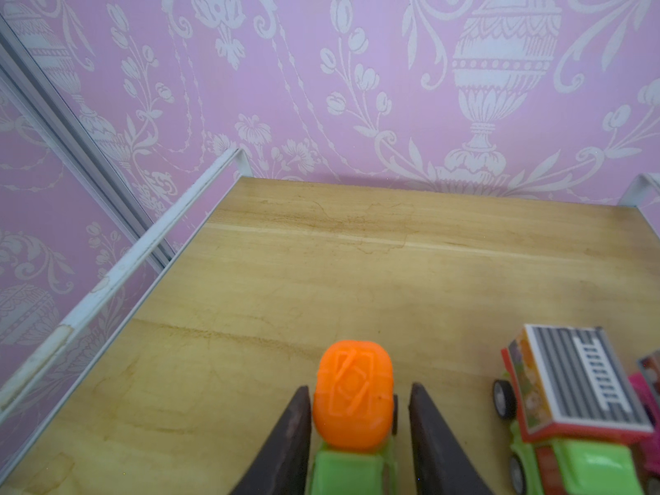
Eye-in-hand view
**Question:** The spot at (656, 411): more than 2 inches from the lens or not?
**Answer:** yes

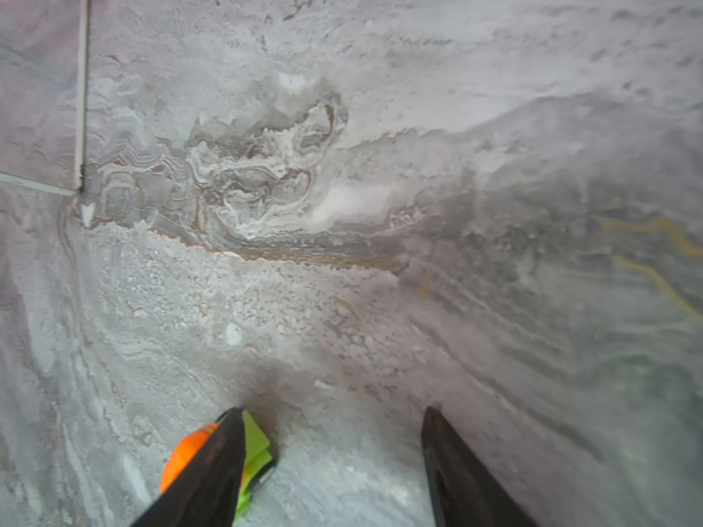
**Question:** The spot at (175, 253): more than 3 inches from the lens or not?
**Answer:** yes

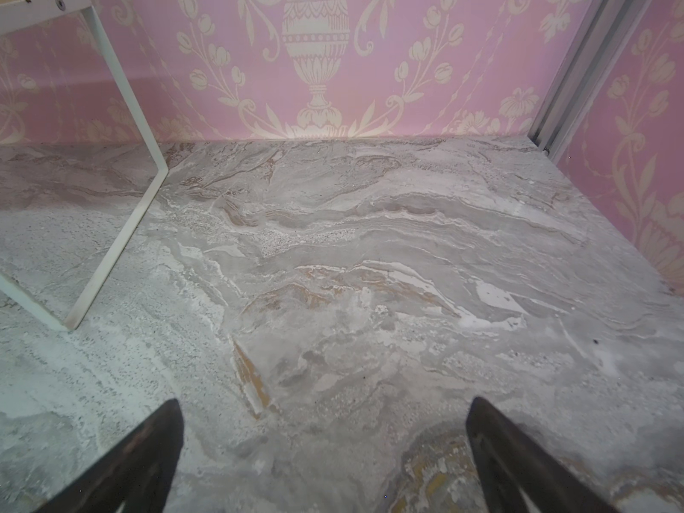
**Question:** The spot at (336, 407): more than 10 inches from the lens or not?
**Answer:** no

